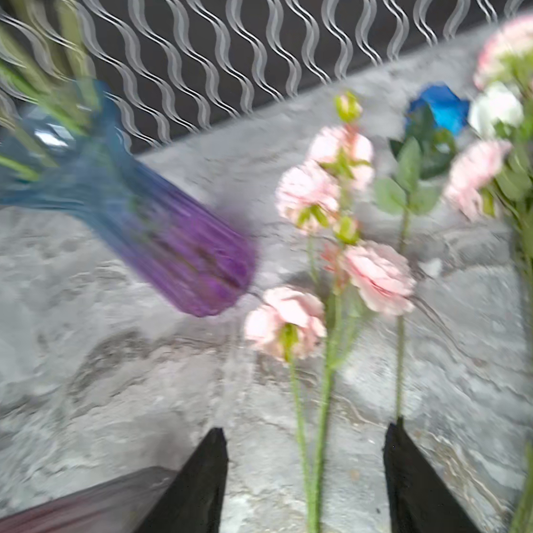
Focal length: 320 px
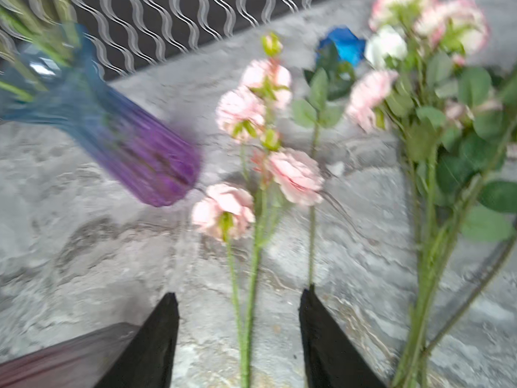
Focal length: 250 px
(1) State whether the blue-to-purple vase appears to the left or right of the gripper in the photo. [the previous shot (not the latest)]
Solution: left
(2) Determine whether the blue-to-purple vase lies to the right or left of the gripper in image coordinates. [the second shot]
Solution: left
